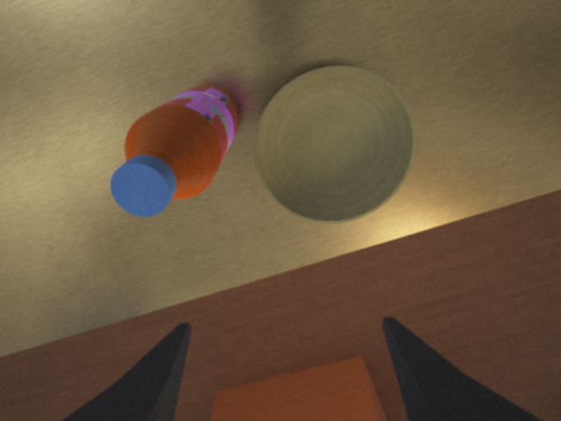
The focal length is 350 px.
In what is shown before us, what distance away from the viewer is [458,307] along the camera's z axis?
4.880 feet

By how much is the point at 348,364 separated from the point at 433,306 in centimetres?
46.7

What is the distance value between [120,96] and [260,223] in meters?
0.190

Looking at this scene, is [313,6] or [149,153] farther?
[313,6]

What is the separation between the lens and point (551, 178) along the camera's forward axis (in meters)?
0.367

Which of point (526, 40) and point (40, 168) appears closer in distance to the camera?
point (526, 40)

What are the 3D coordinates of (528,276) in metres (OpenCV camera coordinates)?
(1.005, 0.268, 1.412)

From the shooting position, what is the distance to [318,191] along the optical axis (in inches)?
14.39

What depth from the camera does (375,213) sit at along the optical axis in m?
0.387

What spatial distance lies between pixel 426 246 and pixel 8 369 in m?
2.018

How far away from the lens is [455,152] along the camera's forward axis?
35.5cm

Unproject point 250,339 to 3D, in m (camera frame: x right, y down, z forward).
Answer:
(-0.138, 0.588, 1.584)

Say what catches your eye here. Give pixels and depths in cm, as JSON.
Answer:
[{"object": "bowl", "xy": [335, 145], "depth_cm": 34.9}, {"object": "bottle", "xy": [175, 150], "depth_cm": 19.8}]

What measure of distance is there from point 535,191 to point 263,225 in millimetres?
296

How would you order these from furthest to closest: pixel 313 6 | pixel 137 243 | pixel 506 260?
pixel 506 260, pixel 137 243, pixel 313 6

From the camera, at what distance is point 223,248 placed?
0.410 meters

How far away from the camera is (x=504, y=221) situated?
4.264 ft

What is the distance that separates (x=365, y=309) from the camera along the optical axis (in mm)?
1497
